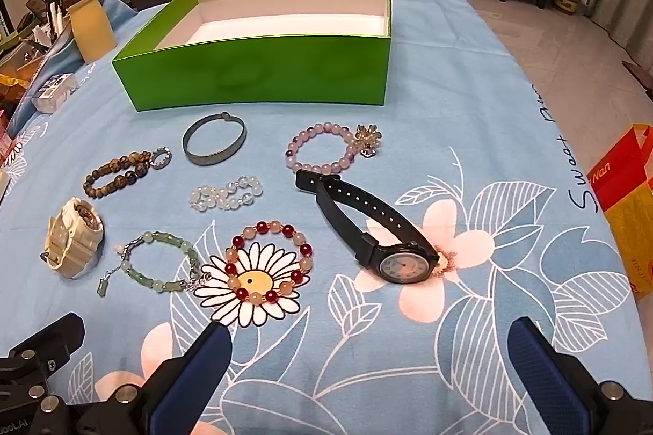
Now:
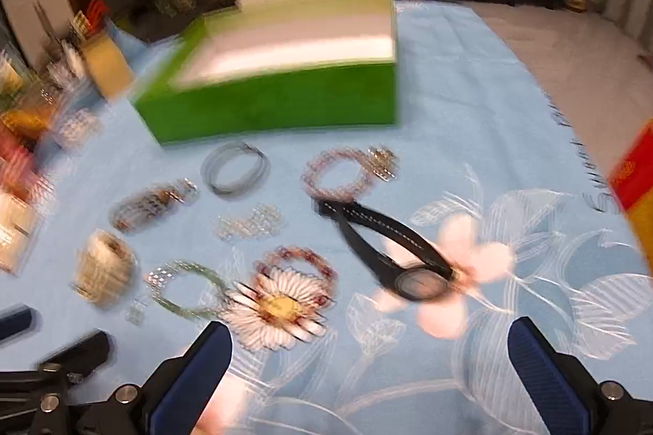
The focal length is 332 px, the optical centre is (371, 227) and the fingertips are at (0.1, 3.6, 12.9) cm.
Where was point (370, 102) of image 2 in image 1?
[358, 79]
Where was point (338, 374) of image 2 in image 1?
[313, 355]
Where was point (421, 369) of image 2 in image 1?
[399, 354]
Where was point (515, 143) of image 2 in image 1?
[501, 134]
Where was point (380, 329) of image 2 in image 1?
[359, 310]
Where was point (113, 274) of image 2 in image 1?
[84, 243]
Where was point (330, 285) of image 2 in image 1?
[308, 262]
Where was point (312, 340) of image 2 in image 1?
[286, 318]
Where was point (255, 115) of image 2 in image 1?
[239, 84]
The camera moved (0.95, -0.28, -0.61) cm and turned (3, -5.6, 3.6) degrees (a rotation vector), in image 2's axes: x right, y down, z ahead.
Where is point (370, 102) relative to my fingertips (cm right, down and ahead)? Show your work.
Match in image 1: (358, 79)
Lens distortion: too large to triangulate
Depth: about 27.7 cm
Right of the camera: about -0.1 cm
Down from the camera: about -11.0 cm
Offset = (right, down, depth) - fingertips = (-0.1, -11.0, 27.7) - (0.1, 3.6, 12.9) = (-0.2, -14.6, 14.8) cm
Between the fingers? no
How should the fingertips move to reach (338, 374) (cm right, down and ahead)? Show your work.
Match in image 1: (313, 355)
Lens distortion: small
Without the rotation = (313, 355) rotated by (-3, 5.6, -3.6) degrees = (354, 376)
Shift in x = 354 - 338 = 16 px
Pixels from centre = 354 - 371 = -17 px
Depth = (focal length * move right - pixels from centre * move ahead) / shift = (332 * 0.95 - (-17) * (-0.61)) / 16 = (315.4 - 10.37) / 16 = 305.03 / 16 = 19.1 cm
Right of the camera: about -2.1 cm
Down from the camera: about 9.1 cm
Offset = (right, down, depth) - fingertips = (-2.1, 9.1, 19.1) - (0.1, 3.6, 12.9) = (-2.2, 5.5, 6.2) cm
Between the fingers? no
